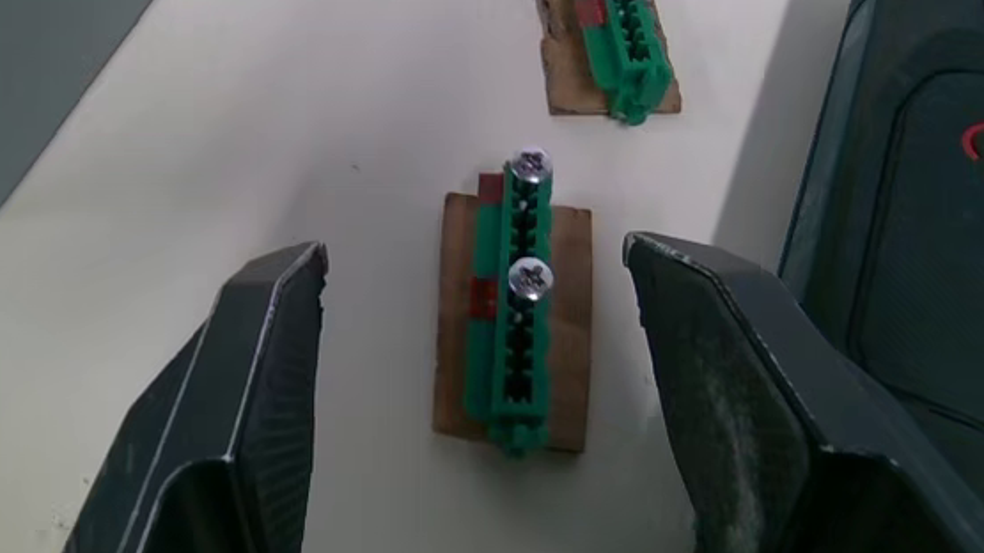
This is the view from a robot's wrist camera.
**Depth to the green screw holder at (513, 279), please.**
11.0 centimeters

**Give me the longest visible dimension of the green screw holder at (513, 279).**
4.9 centimeters

